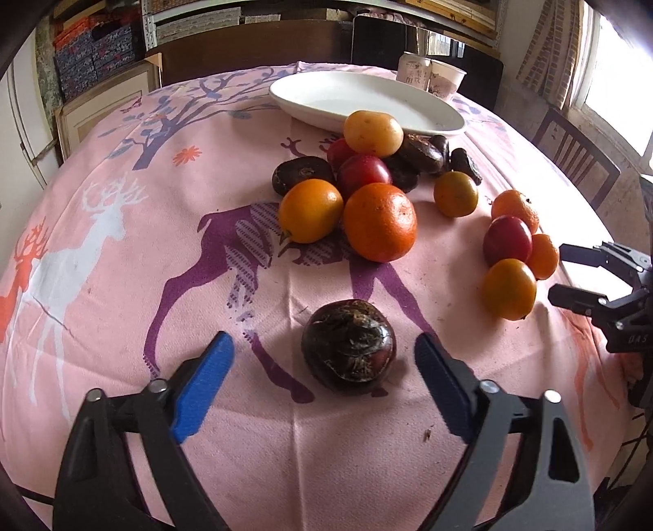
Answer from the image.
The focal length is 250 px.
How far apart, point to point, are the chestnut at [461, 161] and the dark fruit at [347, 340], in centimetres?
19.6 cm
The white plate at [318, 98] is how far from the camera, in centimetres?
29.9 cm
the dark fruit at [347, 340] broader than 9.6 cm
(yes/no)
no
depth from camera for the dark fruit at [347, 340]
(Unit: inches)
3.7 in
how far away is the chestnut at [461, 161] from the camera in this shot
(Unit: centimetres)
18.9 cm
